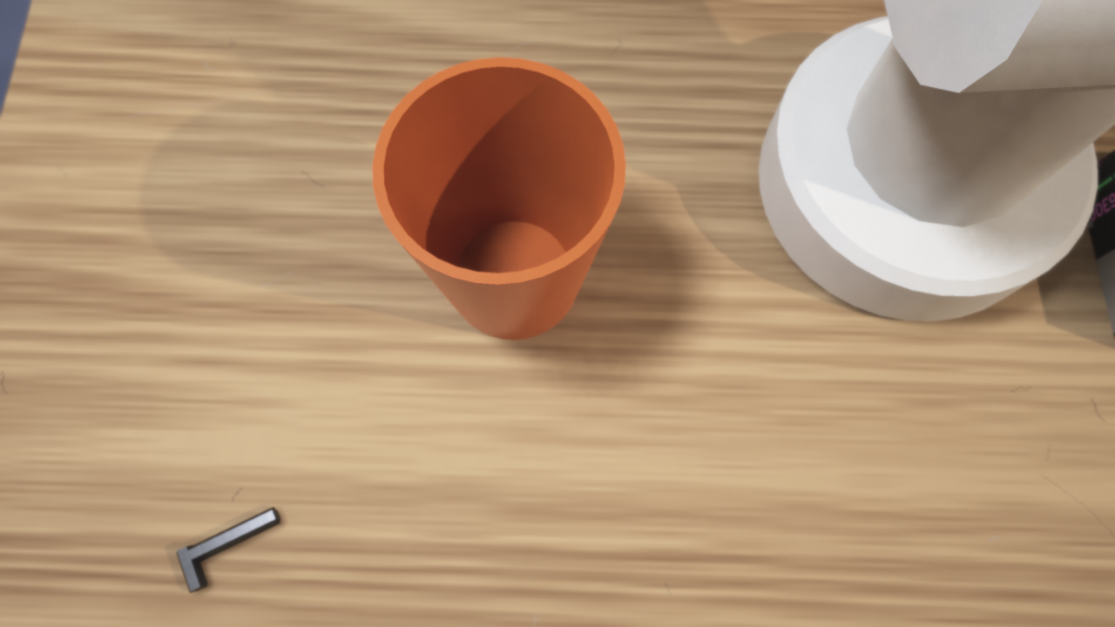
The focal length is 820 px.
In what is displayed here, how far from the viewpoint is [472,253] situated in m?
0.297

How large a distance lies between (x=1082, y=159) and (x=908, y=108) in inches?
3.37

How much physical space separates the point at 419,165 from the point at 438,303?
0.219ft

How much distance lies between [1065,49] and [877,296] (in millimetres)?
128

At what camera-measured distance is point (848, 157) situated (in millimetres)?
276

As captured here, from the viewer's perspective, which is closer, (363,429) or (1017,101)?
(1017,101)

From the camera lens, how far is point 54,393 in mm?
285

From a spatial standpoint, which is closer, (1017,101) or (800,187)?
(1017,101)

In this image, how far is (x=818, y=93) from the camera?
0.283 meters

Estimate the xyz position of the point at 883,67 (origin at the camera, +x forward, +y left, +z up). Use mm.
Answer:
(249, -100, 75)

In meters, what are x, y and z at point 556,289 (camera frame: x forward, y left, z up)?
(0.231, 0.000, 0.007)

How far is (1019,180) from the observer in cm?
23.7

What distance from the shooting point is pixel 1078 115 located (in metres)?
0.204

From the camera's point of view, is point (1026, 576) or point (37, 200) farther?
point (37, 200)

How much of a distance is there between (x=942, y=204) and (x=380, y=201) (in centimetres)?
17.2

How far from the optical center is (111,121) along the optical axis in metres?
0.319

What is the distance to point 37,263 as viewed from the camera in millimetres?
300

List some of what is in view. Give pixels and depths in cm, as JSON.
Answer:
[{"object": "hex key", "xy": [220, 544], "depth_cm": 26.4}]
